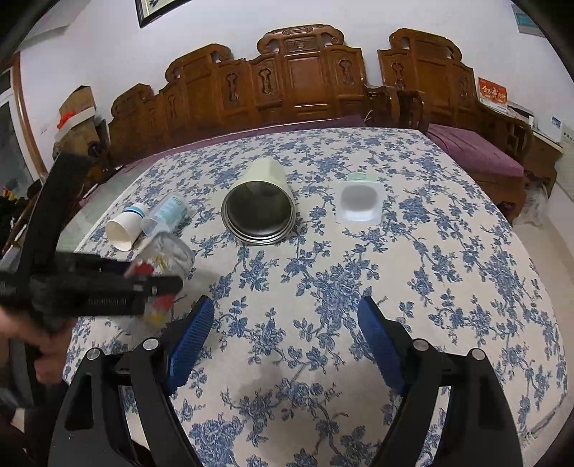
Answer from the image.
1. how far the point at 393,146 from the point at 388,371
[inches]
22.3 inches
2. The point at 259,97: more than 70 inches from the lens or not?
no
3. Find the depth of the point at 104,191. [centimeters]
71.5 centimeters
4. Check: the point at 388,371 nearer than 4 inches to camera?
yes
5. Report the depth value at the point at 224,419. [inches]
5.6 inches
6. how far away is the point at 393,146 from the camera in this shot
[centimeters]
48.4 centimeters
